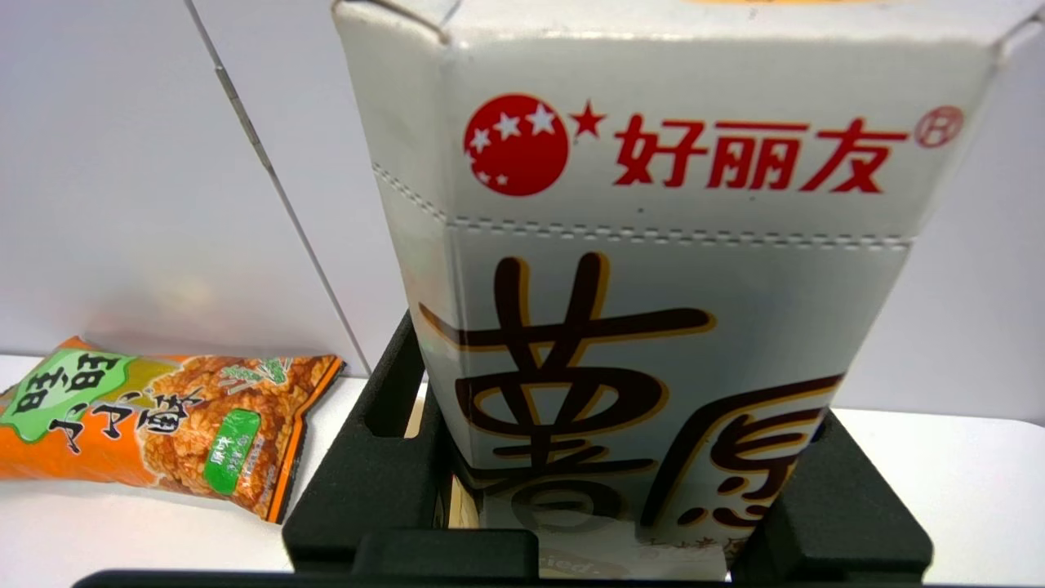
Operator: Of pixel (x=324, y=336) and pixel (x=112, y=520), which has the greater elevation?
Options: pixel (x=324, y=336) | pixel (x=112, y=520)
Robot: pixel (x=324, y=336)
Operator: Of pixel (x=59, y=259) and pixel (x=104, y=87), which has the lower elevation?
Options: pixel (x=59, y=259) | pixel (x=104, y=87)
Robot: pixel (x=59, y=259)
